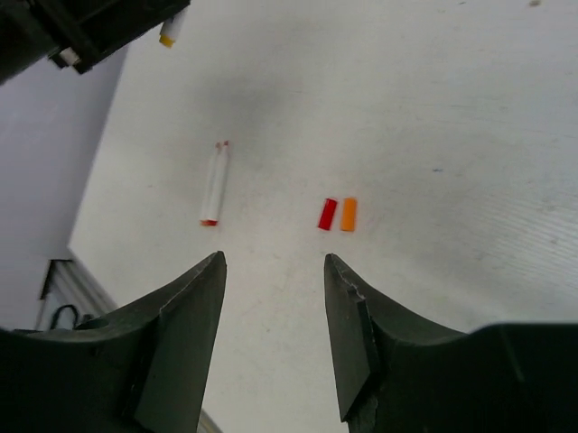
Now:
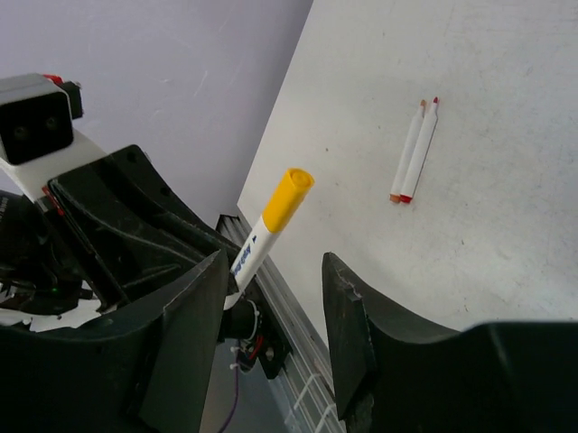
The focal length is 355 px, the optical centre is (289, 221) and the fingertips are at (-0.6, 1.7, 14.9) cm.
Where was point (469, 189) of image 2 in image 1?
[253, 211]
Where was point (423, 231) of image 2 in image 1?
[227, 247]
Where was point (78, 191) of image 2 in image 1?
out of view
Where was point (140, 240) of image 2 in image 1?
out of view
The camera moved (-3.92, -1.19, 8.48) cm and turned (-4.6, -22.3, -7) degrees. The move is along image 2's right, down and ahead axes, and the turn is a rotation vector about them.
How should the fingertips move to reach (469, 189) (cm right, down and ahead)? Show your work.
Match in image 1: (253, 211)
Lens distortion: small
Without the rotation = (253, 211) rotated by (4.6, 22.3, 7) degrees = (398, 185)
Parallax in x = 398 − 469 = -71 px
Pixels from centre = 398 − 289 = 109 px
Depth = (focal length × move right − pixels from centre × move ahead) ÷ parallax = (355 × (-3.92) − 109 × 8.48) ÷ (-71) = (-1391.6 − 924.32) ÷ (-71) = -2315.92 ÷ (-71) = 32.6 cm
Right of the camera = (x − centre x) × depth ÷ focal length = (469 − 289) × 32.6 ÷ 355 = 16.5 cm
Down from the camera = (y − centre y) × depth ÷ focal length = (189 − 221) × 32.6 ÷ 355 = -2.9 cm
Offset = (right, down, depth) − fingertips = (16.5, -2.9, 32.6) − (-0.6, 1.7, 14.9) = (17.1, -4.6, 17.7) cm
Between the fingers? no
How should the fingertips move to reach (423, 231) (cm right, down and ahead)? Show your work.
Match in image 1: (227, 247)
Lens distortion: small
Without the rotation = (227, 247) rotated by (4.6, 22.3, 7) degrees = (366, 219)
Parallax in x = 366 − 423 = -57 px
Pixels from centre = 366 − 289 = 77 px
Depth = (focal length × move right − pixels from centre × move ahead) ÷ parallax = (355 × (-3.92) − 77 × 8.48) ÷ (-57) = (-1391.6 − 652.96) ÷ (-57) = -2044.56 ÷ (-57) = 35.9 cm
Right of the camera = (x − centre x) × depth ÷ focal length = (423 − 289) × 35.9 ÷ 355 = 13.6 cm
Down from the camera = (y − centre y) × depth ÷ focal length = (231 − 221) × 35.9 ÷ 355 = 1.0 cm
Offset = (right, down, depth) − fingertips = (13.6, 1.0, 35.9) − (-0.6, 1.7, 14.9) = (14.2, -0.7, 21.0) cm
Between the fingers? no
